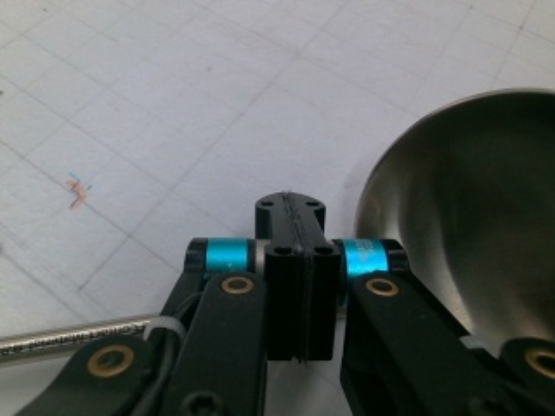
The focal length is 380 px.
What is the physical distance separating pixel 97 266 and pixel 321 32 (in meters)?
0.129

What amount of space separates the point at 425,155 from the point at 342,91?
0.191ft

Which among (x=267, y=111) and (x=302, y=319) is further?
(x=267, y=111)

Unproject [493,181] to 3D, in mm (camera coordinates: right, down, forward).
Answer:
(55, -7, 100)

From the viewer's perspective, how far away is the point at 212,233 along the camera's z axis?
113 millimetres

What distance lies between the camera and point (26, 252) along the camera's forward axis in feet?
0.339

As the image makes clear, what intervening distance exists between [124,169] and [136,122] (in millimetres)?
20

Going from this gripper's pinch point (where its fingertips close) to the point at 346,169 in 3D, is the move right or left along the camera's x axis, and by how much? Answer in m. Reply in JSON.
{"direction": "right", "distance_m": 0.022}

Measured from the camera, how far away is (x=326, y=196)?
0.406ft

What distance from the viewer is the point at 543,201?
0.098 metres

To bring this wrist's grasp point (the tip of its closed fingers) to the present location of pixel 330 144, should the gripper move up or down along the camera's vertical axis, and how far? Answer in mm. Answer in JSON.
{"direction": "up", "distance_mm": 30}

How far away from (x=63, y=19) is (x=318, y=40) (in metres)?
0.106

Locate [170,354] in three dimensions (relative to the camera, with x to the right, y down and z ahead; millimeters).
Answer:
(-17, 23, 59)

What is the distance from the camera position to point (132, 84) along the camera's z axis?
137mm

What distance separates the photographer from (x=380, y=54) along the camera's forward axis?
15.9 centimetres

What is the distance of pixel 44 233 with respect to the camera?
0.106 meters

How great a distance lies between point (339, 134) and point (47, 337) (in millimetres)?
109

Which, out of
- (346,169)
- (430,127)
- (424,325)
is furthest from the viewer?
(346,169)

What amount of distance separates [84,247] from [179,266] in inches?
1.13

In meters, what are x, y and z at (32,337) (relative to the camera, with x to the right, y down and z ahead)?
(-0.062, 0.033, 0.091)

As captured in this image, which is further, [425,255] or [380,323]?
[425,255]

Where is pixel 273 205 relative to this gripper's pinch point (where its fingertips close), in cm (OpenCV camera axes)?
(-0.2, -0.8, -2.0)

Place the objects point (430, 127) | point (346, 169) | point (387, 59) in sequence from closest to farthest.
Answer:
point (430, 127)
point (346, 169)
point (387, 59)

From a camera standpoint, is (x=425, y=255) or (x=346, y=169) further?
(x=346, y=169)

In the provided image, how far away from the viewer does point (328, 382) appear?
98mm

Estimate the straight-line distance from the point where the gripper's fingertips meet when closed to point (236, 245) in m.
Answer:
0.034

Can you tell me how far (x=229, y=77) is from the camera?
14.4 cm
